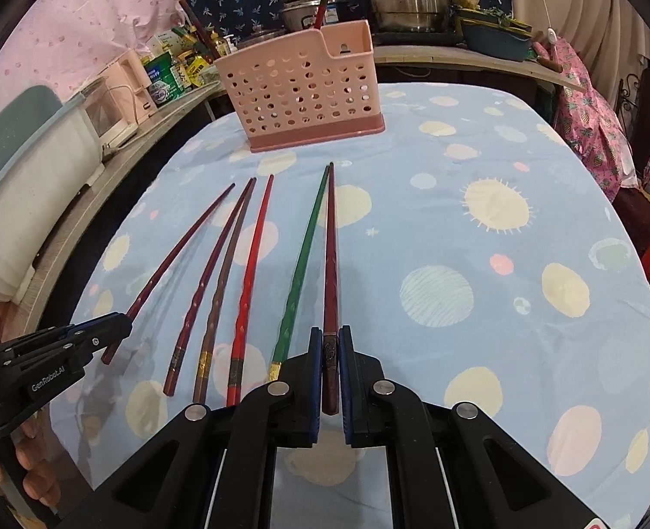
Tell me how far into the scene the green chopstick at x=302, y=265 sits, measured from the camera. The depth is 20.2 centimeters.
Roughly how far is pixel x=113, y=382 from the green chopstick at x=302, y=265 in the actual scene? Best guess: 21.6 centimeters.
The basket at x=304, y=90 — depth? The basket at x=304, y=90 sits about 26.3 centimeters away.
